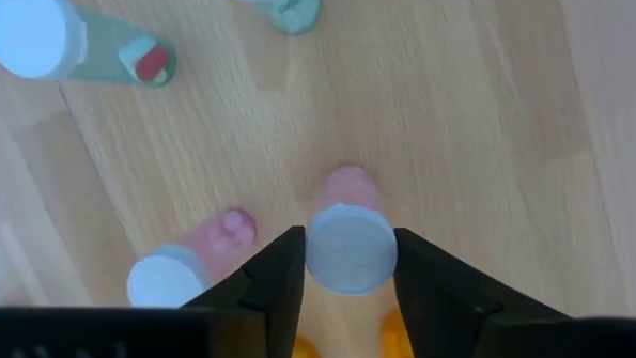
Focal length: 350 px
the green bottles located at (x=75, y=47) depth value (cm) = 10.6
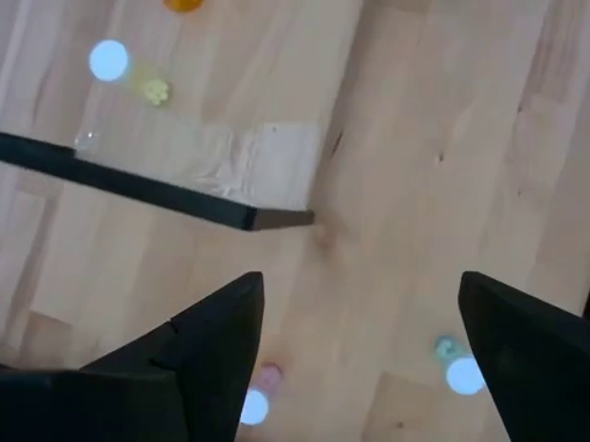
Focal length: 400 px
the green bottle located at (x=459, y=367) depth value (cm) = 26.6
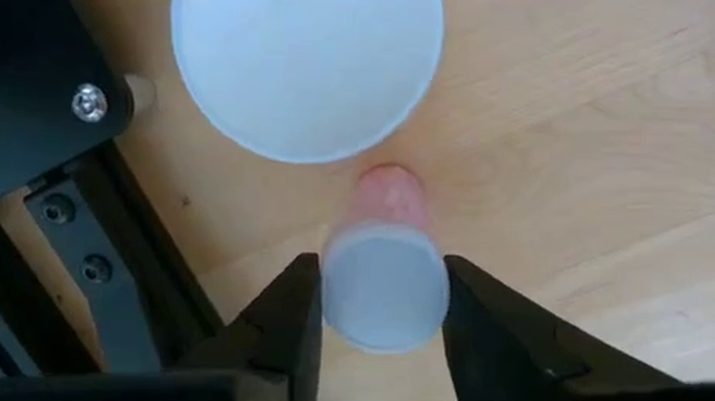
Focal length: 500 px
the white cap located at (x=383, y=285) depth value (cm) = 9.5
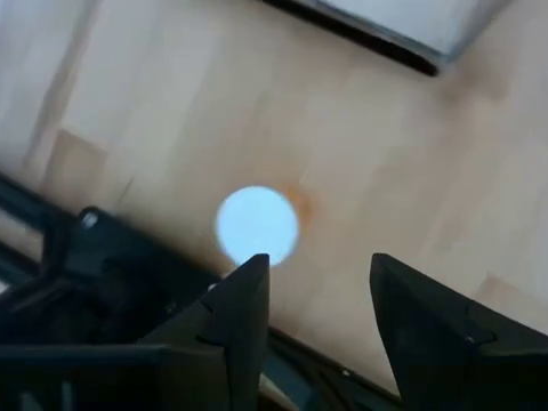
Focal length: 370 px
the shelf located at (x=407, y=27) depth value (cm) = 19.0
